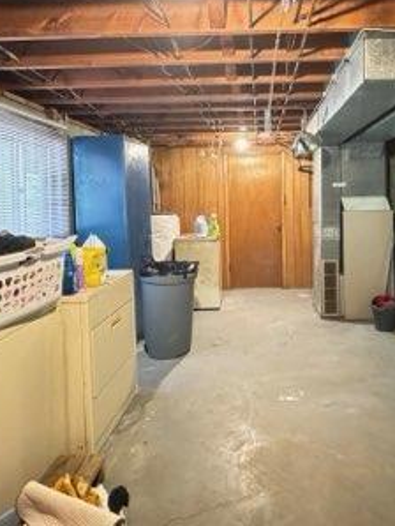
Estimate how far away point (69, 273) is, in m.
2.170
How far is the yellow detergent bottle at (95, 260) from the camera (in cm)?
238.6
